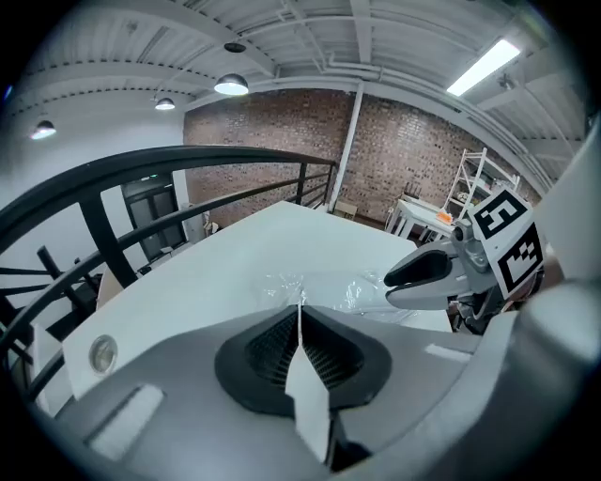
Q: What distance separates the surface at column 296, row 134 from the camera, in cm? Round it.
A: 245 centimetres
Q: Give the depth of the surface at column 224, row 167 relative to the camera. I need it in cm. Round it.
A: 338 centimetres
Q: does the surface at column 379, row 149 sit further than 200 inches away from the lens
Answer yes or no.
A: No
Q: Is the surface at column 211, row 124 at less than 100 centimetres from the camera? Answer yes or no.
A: No
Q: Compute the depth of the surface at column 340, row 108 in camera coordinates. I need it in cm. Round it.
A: 195 centimetres
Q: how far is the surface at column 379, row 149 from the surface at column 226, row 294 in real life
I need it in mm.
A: 2794 millimetres
